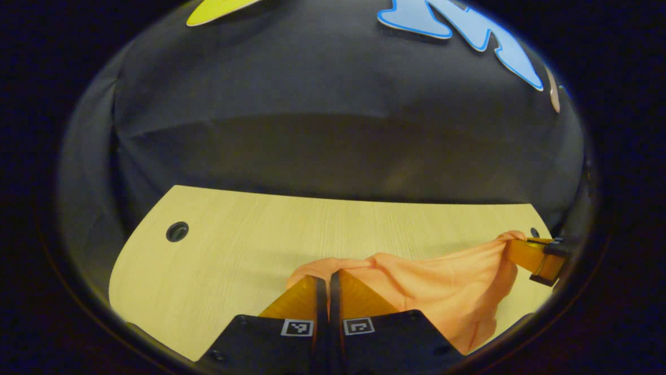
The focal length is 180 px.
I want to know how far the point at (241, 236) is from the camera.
Estimated at 30.9 centimeters.

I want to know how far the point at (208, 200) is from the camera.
Estimated at 37.6 centimeters.

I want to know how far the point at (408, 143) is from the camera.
Estimated at 30.2 centimeters.

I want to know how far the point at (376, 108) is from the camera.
Estimated at 26.6 centimeters.

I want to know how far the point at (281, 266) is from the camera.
Estimated at 26.7 centimeters.

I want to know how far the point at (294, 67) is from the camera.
Estimated at 22.4 centimeters.

